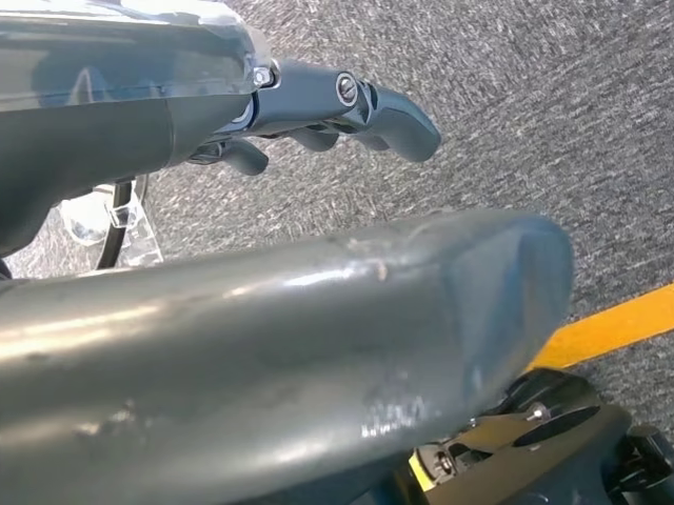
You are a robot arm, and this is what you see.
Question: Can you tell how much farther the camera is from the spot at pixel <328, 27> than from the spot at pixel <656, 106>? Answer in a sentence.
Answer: The front-to-back separation from the spot at pixel <656, 106> back to the spot at pixel <328, 27> is 10.3cm.

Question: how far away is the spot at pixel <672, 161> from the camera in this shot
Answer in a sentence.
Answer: Measured from the camera, the spot at pixel <672, 161> is 28.7cm away.

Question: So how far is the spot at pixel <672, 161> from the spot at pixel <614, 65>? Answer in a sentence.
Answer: The real-world distance between the spot at pixel <672, 161> and the spot at pixel <614, 65> is approximately 7.2cm.

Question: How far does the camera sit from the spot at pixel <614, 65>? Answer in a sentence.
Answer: Measured from the camera, the spot at pixel <614, 65> is 30.2cm away.

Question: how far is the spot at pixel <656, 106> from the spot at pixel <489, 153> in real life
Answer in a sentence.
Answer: The spot at pixel <489, 153> and the spot at pixel <656, 106> are 10.1cm apart.

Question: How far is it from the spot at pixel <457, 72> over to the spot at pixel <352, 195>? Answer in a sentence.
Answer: Measured in 3D, the distance from the spot at pixel <457, 72> to the spot at pixel <352, 195> is 12.3cm.

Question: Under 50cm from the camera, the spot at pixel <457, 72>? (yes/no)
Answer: yes

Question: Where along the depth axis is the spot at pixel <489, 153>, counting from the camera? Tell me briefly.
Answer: The spot at pixel <489, 153> is at a depth of 33.5cm.

